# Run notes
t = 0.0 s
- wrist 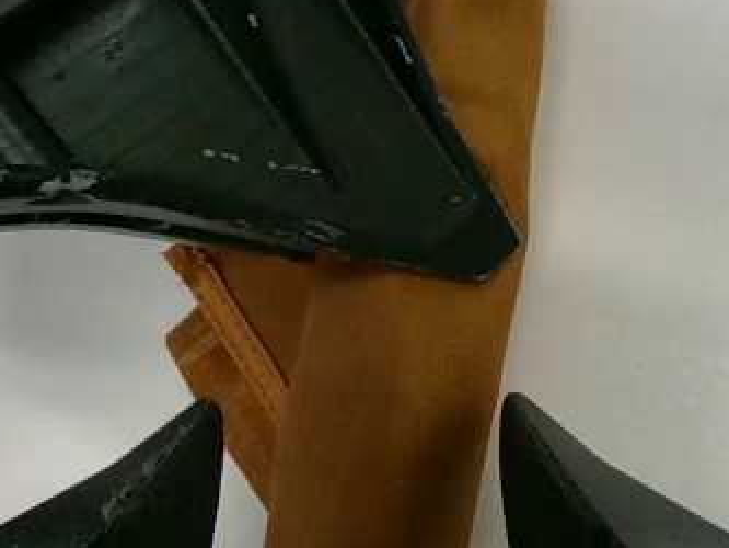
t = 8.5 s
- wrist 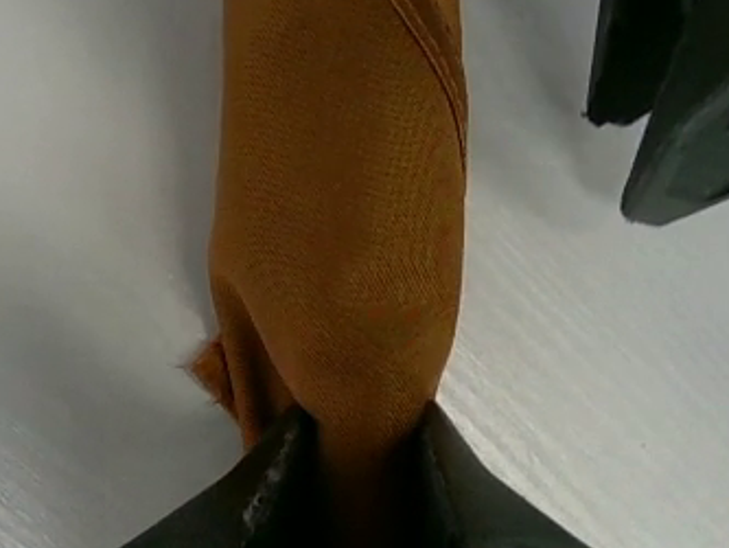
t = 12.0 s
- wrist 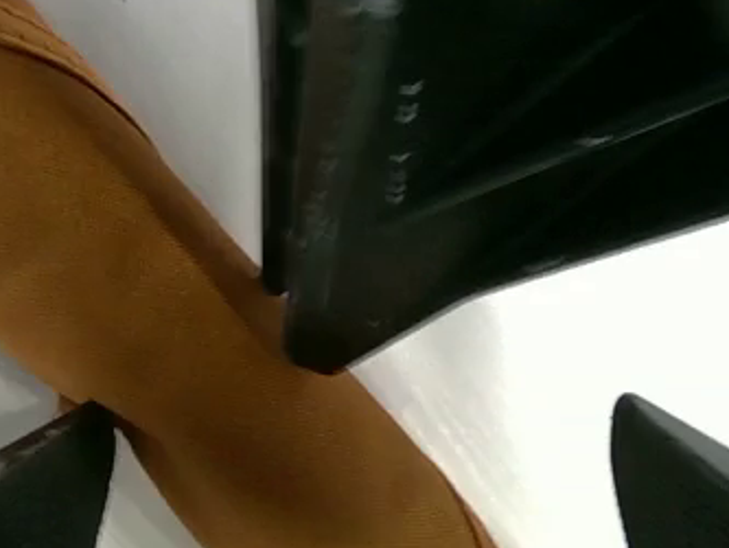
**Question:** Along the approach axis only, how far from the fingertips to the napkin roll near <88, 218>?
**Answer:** 12 millimetres.

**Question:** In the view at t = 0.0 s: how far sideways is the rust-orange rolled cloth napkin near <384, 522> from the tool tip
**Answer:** 5 millimetres right.

